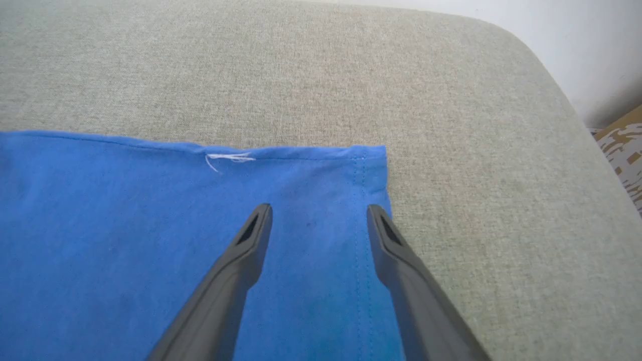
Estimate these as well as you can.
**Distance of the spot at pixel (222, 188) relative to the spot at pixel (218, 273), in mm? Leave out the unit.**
67

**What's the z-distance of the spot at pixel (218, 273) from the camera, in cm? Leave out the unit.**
7.2

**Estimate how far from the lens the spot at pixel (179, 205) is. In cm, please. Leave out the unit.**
12.6

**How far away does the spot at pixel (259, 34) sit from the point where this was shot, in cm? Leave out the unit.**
21.2

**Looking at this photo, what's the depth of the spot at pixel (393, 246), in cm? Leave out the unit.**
8.3

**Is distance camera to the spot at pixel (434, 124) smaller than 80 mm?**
No.

